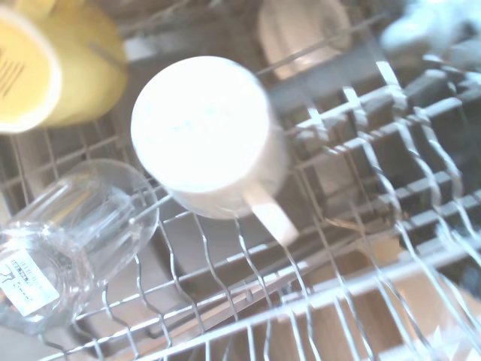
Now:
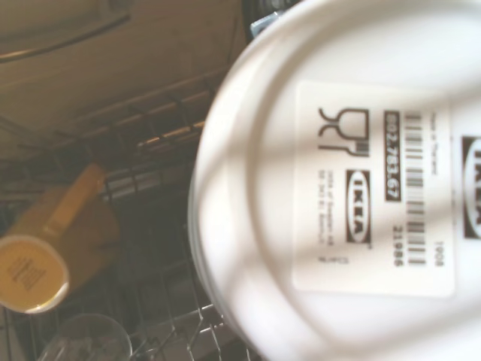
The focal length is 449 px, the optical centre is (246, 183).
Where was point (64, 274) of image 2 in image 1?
[54, 67]
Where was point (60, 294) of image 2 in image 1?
[50, 96]
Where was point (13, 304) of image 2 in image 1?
out of view
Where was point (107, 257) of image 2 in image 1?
[115, 77]
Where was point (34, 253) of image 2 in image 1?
[9, 32]
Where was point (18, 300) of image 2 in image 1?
out of view
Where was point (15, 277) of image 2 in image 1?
out of view
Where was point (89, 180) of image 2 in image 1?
out of view
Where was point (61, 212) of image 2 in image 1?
out of view
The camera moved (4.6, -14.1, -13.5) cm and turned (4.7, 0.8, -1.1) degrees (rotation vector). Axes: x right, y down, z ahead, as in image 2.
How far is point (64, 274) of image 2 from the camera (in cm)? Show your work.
In image 1: (54, 67)
Lens distortion: small
Without the rotation = (54, 67) rotated by (-4.7, -0.8, 1.1) degrees = (52, 101)
Parallax in y = 101 - 274 = -173 px
Pixels from centre = 101 - 183 = -82 px
Depth = (focal length × move down - pixels from centre × move ahead) / parallax = (449 × (-14.1) - (-82) × (-13.5)) / (-173) = (-6330.9 - 1107) / (-173) = -7437.9 / (-173) = 43.0 cm
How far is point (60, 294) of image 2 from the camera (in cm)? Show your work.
In image 1: (50, 96)
Lens distortion: small
Without the rotation = (50, 96) rotated by (-4.7, -0.8, 1.1) degrees = (46, 130)
Parallax in y = 130 - 294 = -164 px
Pixels from centre = 130 - 183 = -53 px
Depth = (focal length × move down - pixels from centre × move ahead) / parallax = (449 × (-14.1) - (-53) × (-13.5)) / (-164) = (-6330.9 - 715.5) / (-164) = -7046.4 / (-164) = 43.0 cm
